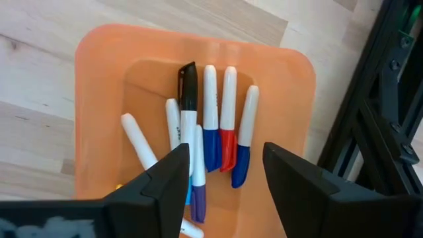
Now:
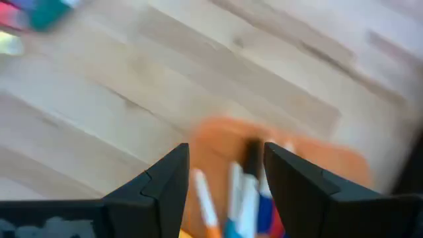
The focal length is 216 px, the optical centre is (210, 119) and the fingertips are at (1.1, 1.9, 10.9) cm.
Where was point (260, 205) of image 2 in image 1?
[205, 141]
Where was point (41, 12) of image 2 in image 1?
out of view
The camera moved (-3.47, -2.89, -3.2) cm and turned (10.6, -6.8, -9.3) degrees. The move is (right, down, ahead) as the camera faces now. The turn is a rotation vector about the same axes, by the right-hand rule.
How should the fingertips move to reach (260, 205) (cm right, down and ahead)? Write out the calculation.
Match in image 1: (205, 141)
Lens distortion: small
Without the rotation = (205, 141) rotated by (-10.6, 6.8, 9.3) degrees = (224, 184)
Disparity in x = 224 - 260 = -36 px
Pixels from centre = 224 - 210 = 14 px
Depth = (focal length * move right - pixels from centre * move ahead) / disparity = (216 * (-3.47) - 14 * (-3.2)) / (-36) = (-749.52 - (-44.8)) / (-36) = -704.72 / (-36) = 19.6 cm
Right of the camera = (x - centre x) * depth / focal length = (260 - 210) * 19.6 / 216 = 4.5 cm
Down from the camera = (y - centre y) * depth / focal length = (205 - 119) * 19.6 / 216 = 7.8 cm
Offset = (right, down, depth) - fingertips = (4.5, 7.8, 19.6) - (1.1, 1.9, 10.9) = (3.4, 5.9, 8.7) cm
Between the fingers? no
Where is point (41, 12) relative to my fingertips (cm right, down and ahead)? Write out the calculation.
Match in image 1: out of view, so can't triangulate
Depth ~ 18.6 cm
Right of the camera ~ -14.8 cm
Down from the camera ~ -9.4 cm
Offset = (right, down, depth) - fingertips = (-14.8, -9.4, 18.6) - (1.1, 1.9, 10.9) = (-15.9, -11.3, 7.7) cm
Between the fingers? no
